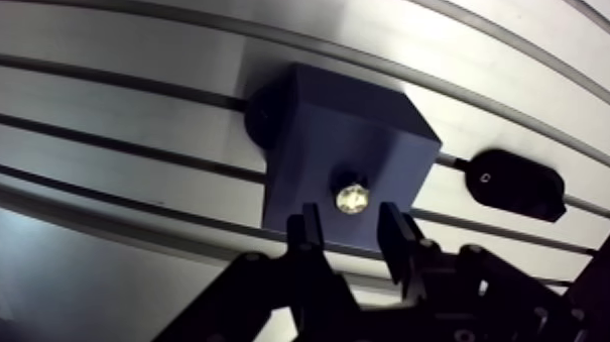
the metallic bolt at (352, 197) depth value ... 18.5 centimeters
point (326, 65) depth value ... 23.1 centimeters
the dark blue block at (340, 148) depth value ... 18.1 centimeters
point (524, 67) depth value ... 23.3 centimeters
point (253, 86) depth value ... 23.6 centimeters
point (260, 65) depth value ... 22.9 centimeters
